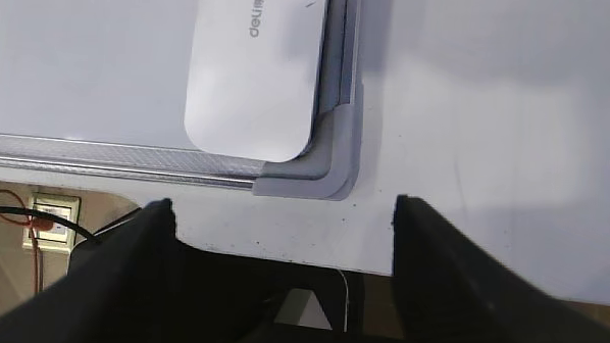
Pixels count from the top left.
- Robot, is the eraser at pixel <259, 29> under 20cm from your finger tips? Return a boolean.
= true
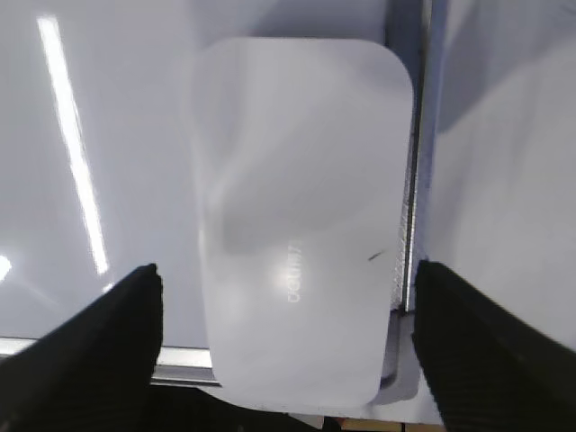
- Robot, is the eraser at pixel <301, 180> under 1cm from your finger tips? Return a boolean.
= false
